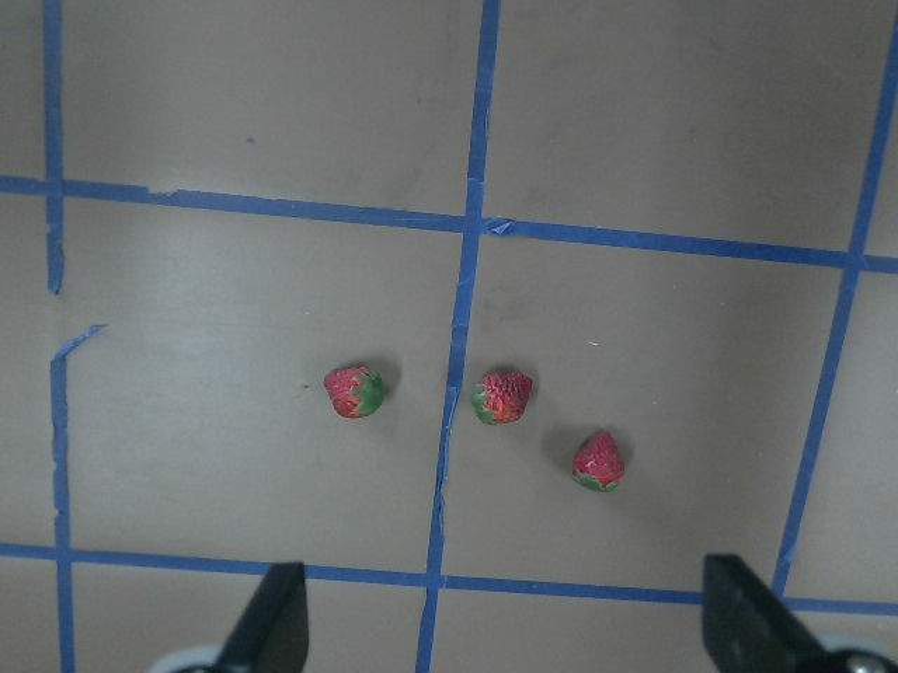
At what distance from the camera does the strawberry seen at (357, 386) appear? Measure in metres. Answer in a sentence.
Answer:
Along the camera's viewing axis, the strawberry seen at (357, 386) is 0.378 m out.
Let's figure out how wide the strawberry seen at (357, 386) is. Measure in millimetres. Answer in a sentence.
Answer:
The span of the strawberry seen at (357, 386) from edge to edge is 31 mm.
